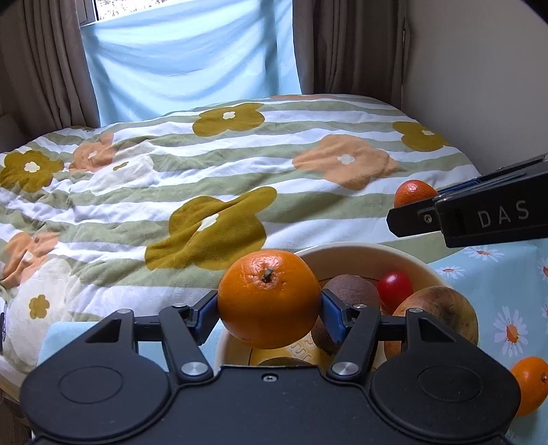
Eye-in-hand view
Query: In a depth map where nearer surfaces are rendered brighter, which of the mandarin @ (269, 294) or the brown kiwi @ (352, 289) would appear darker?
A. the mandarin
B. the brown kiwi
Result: B.
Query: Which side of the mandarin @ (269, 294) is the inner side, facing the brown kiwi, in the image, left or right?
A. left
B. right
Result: B.
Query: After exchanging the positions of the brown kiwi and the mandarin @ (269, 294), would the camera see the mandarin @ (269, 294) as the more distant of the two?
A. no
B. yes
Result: B.
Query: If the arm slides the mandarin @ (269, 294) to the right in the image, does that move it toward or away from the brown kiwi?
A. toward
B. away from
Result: A.
